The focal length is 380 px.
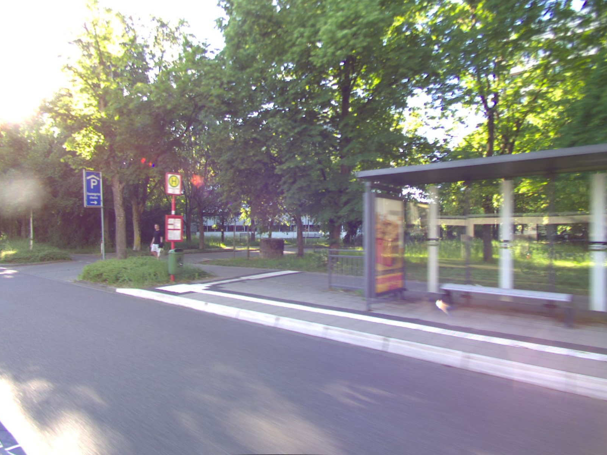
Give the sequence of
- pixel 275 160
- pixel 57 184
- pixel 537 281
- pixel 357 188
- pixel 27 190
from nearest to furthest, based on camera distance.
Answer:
1. pixel 537 281
2. pixel 357 188
3. pixel 275 160
4. pixel 27 190
5. pixel 57 184

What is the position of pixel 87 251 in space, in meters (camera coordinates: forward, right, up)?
(27.62, -16.25, -1.80)

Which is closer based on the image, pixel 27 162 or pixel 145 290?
pixel 145 290

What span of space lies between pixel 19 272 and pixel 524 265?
21.4m

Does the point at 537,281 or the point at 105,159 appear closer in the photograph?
the point at 537,281

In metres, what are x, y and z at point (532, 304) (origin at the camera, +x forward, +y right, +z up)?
(7.35, 4.28, -1.40)

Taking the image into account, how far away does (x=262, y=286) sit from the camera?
10.2 metres

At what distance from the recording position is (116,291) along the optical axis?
1028 cm

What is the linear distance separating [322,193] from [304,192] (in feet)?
8.45

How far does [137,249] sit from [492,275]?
19735 millimetres

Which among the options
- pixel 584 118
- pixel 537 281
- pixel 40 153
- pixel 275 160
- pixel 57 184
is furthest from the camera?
pixel 57 184

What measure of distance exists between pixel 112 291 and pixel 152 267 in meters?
1.84

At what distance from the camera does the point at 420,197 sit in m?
32.7

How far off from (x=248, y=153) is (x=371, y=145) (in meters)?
4.16

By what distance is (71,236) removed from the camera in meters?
29.5

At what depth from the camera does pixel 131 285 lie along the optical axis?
1044 cm

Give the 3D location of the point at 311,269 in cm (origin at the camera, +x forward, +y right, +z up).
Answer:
(1404, 28, -151)

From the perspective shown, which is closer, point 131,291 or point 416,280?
point 131,291

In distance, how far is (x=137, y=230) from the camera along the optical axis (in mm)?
23166

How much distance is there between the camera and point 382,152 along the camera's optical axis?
1463 cm

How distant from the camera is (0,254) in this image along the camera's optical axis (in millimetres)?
22111

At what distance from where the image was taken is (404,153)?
47.1ft

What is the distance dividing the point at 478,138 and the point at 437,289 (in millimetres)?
13656
